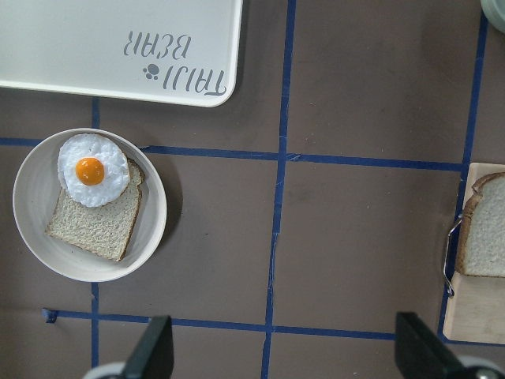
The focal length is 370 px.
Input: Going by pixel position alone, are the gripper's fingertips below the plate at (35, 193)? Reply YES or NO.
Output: YES
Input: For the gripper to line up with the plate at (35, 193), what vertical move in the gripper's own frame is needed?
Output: up 18 millimetres
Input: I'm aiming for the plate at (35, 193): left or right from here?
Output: left
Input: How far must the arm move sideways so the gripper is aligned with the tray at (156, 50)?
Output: left 136 millimetres
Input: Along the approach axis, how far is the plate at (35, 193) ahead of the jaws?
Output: 321 millimetres
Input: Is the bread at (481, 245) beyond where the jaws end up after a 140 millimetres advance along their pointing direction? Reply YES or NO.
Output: YES
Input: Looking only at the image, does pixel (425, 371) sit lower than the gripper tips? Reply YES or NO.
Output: YES
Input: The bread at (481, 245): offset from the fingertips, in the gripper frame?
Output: right 274 millimetres / down 45 millimetres / forward 298 millimetres
